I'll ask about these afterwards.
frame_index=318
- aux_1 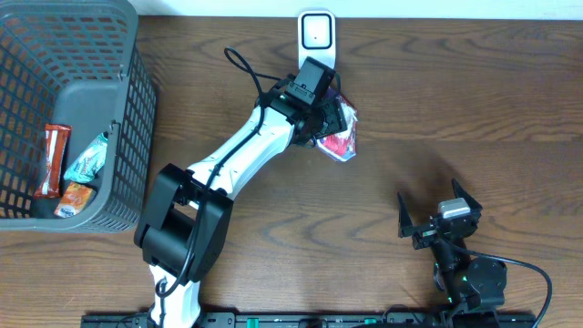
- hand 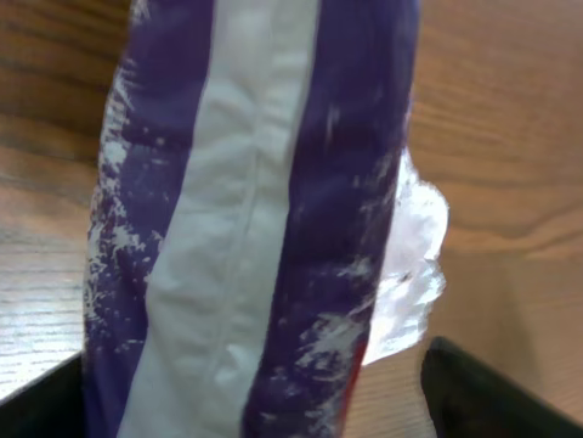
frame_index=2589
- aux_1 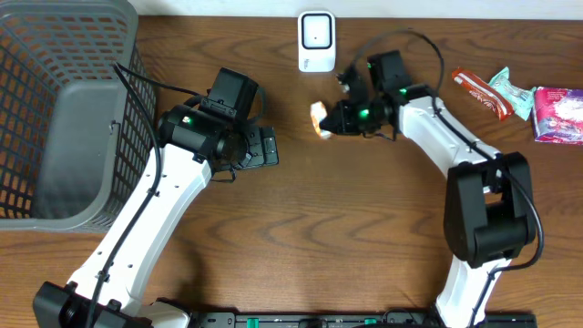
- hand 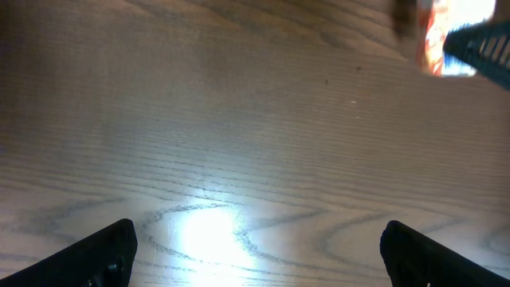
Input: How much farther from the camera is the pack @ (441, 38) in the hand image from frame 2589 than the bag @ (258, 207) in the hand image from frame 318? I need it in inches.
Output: 5.5
